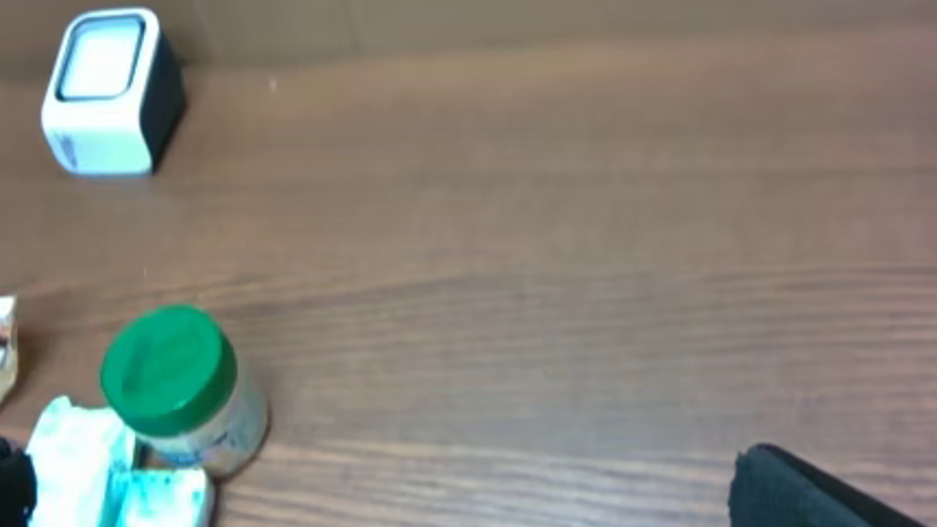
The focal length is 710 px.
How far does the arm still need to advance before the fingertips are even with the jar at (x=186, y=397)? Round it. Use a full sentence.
Looking down the gripper's axis, the fingertips are behind the jar at (x=186, y=397) by 20 cm.

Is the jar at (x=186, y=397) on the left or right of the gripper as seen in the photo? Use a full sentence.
In this image, the jar at (x=186, y=397) sits on the gripper's left.

